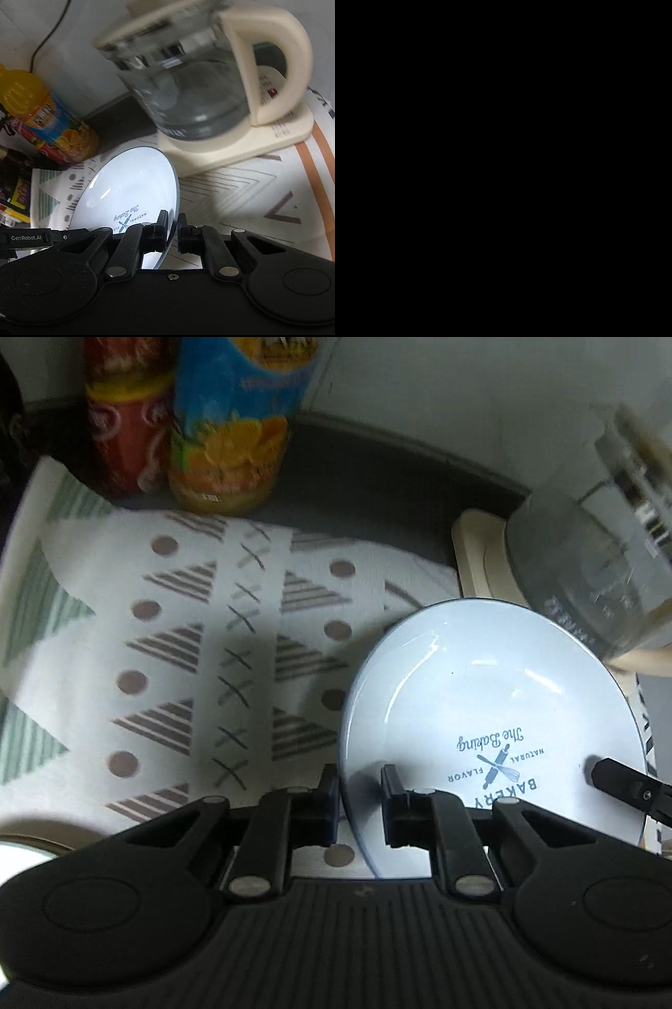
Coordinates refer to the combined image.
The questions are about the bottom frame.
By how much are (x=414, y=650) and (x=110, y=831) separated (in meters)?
0.187

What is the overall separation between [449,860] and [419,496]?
0.308 metres

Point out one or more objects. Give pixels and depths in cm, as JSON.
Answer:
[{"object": "patterned cloth", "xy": [171, 647], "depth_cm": 21.3}]

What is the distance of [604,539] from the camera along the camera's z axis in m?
0.180

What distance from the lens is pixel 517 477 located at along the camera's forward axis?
0.316 meters

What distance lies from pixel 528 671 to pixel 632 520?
0.374 feet

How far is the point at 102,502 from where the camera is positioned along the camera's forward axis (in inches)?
8.17

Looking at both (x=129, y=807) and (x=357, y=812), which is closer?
(x=357, y=812)

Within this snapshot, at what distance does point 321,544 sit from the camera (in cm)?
26.5

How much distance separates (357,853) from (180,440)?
269 mm

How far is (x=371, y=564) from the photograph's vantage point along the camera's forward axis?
0.272 meters

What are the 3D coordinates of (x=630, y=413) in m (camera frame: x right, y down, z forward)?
(0.178, -0.165, 0.143)

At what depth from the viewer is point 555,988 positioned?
0.103 feet

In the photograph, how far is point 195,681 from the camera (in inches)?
8.35

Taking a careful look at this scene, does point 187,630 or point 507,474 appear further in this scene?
point 507,474

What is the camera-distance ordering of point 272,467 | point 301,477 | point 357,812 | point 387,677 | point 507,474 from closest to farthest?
1. point 357,812
2. point 387,677
3. point 272,467
4. point 301,477
5. point 507,474

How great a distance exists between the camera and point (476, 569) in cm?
28.3

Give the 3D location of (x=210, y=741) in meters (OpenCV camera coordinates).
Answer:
(-0.070, 0.037, 0.204)
